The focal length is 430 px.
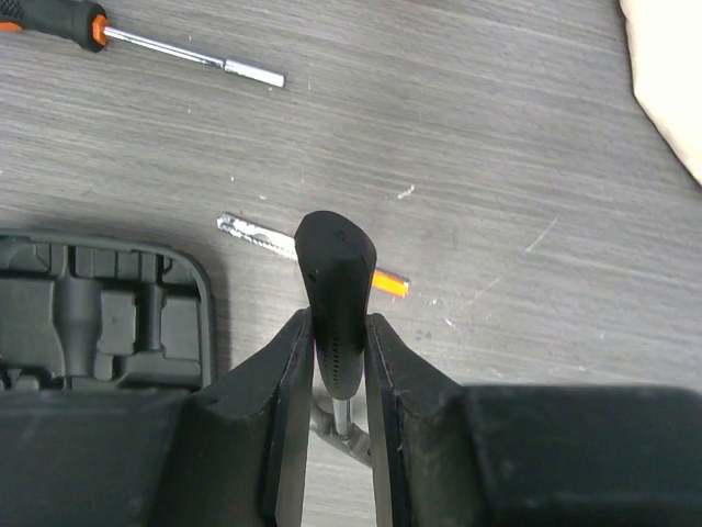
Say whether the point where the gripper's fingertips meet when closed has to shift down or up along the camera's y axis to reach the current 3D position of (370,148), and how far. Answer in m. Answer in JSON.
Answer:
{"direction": "up", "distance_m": 0.091}

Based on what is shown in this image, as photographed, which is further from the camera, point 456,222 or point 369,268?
point 456,222

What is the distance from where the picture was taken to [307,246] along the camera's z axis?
0.356ft

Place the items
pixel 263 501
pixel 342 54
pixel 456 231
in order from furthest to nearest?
pixel 456 231, pixel 342 54, pixel 263 501

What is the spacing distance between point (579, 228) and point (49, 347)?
33.8 centimetres

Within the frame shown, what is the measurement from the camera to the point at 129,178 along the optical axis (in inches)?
10.18

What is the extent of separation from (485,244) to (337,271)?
0.626ft

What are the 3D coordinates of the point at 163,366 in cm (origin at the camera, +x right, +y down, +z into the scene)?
(-11.3, 6.1, 26.8)

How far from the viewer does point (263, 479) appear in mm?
59

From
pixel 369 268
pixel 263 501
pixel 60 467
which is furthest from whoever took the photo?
pixel 369 268

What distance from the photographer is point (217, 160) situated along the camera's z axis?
259mm

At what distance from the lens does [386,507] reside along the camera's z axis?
0.235 ft

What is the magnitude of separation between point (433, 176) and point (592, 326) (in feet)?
0.489

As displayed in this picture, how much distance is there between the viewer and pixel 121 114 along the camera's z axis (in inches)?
9.94

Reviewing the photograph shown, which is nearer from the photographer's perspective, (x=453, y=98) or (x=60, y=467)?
(x=60, y=467)

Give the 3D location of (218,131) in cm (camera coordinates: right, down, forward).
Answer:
(-7.6, -8.2, 25.7)

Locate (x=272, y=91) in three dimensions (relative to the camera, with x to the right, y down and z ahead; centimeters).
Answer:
(-4.3, -10.5, 25.4)

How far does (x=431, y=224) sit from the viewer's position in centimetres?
27.2

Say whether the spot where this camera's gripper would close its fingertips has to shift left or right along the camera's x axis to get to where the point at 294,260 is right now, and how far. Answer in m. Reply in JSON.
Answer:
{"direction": "left", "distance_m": 0.030}

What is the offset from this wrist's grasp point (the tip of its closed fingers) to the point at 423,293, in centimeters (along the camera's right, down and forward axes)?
(5.3, -0.2, 12.9)

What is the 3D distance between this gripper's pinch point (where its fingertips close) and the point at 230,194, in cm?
14.6

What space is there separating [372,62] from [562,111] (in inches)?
4.76

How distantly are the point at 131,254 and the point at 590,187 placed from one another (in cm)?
28.9

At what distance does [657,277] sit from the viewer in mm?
284

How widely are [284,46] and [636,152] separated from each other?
0.228 metres

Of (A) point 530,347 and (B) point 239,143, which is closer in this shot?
(B) point 239,143

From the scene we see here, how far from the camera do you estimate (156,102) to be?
0.828 feet
